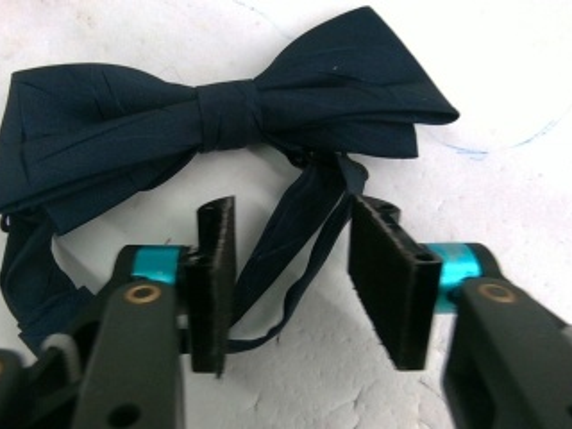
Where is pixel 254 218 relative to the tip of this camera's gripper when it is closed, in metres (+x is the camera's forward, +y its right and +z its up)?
(0.004, -0.009, 0.005)

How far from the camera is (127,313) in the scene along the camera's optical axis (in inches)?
2.34

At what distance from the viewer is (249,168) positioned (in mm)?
118

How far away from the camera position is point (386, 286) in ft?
0.256

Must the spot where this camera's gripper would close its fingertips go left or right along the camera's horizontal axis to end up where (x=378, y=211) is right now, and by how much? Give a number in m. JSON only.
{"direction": "right", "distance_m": 0.020}

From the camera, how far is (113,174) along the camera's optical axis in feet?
0.275

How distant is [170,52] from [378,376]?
4.60 inches

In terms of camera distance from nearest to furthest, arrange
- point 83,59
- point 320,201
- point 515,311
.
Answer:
point 515,311 → point 320,201 → point 83,59

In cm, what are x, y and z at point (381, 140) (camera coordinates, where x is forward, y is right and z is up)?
(9.4, 2.2, 1.7)

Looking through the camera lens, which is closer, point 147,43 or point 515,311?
point 515,311

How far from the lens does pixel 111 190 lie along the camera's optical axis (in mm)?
88

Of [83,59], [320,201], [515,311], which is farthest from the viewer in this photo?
[83,59]

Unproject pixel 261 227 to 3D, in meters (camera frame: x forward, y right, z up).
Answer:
(0.116, -0.007, -0.004)

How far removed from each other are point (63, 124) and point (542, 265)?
140 mm

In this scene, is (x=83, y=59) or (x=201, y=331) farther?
(x=83, y=59)

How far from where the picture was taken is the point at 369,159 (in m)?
0.123

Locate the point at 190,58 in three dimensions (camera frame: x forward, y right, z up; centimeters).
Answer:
(12.0, -3.0, 4.9)

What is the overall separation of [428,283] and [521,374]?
19mm

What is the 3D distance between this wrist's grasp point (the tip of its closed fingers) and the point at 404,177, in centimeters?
4.3

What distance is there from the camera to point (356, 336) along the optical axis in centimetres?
11.6

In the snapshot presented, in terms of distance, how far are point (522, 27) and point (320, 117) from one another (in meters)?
0.094

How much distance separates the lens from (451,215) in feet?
0.408

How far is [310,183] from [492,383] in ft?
0.175

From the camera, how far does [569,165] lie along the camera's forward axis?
0.431ft

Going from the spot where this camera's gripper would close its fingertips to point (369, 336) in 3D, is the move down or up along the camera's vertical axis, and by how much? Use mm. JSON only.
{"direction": "down", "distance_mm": 30}

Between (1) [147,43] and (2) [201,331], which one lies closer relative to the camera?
(2) [201,331]
